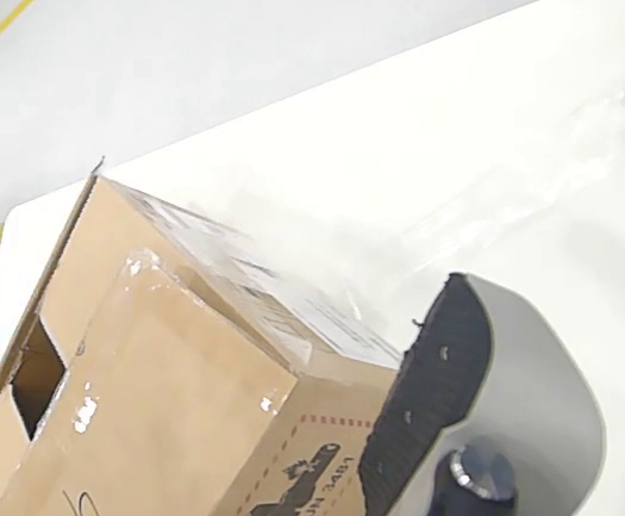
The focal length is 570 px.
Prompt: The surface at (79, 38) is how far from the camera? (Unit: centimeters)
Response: About 220.2 cm.

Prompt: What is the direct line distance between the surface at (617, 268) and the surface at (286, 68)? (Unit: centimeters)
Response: About 122.3 cm.

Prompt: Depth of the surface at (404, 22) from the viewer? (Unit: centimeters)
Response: About 128.1 cm.

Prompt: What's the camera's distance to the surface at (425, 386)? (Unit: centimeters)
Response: About 9.9 cm.

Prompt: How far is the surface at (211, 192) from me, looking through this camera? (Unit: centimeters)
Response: About 56.6 cm.

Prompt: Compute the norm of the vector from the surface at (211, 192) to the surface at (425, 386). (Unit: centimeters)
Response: About 49.1 cm.

